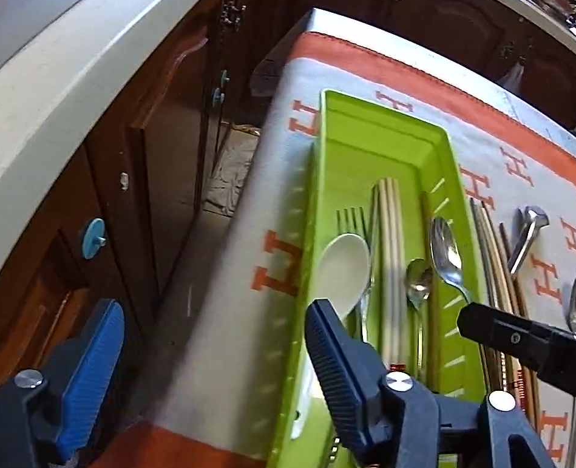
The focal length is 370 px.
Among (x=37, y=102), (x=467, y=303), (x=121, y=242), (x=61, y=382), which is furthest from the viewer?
(x=121, y=242)

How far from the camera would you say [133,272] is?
1.489 ft

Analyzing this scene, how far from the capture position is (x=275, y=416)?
0.191 meters

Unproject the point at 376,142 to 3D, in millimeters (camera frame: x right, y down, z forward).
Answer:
(80, -77, 315)

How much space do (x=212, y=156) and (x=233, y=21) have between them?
0.337 metres

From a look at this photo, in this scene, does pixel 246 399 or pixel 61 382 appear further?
pixel 246 399

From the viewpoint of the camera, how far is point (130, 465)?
0.161m

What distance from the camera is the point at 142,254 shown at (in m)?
0.476

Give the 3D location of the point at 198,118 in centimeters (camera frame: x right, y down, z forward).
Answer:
(-14.2, -18.8, 57.5)

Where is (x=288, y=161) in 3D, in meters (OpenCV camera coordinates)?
(0.001, -0.057, 0.291)

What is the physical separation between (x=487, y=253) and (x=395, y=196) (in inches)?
4.05

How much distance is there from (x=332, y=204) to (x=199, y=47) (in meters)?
0.317

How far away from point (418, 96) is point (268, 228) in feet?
0.912

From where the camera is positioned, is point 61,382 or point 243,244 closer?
point 61,382

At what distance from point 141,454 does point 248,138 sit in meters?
1.047

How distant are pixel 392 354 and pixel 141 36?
0.261 meters

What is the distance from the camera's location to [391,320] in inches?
9.12

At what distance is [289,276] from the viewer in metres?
0.239

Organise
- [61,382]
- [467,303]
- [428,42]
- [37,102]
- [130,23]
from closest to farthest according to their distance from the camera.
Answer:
1. [61,382]
2. [37,102]
3. [130,23]
4. [467,303]
5. [428,42]

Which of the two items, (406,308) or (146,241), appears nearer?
(406,308)

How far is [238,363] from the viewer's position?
0.202 metres

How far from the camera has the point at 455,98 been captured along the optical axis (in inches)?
17.09

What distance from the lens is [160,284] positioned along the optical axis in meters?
0.661
